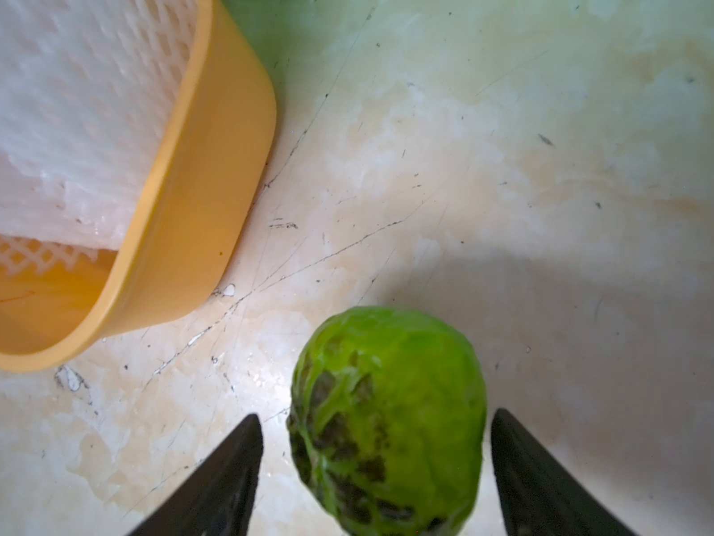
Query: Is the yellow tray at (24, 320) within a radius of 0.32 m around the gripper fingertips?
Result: yes
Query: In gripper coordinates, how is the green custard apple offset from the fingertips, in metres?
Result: right: 0.004 m, up: 0.023 m, back: 0.011 m
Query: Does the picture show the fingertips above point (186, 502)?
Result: yes
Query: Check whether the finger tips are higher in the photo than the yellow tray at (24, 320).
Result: no
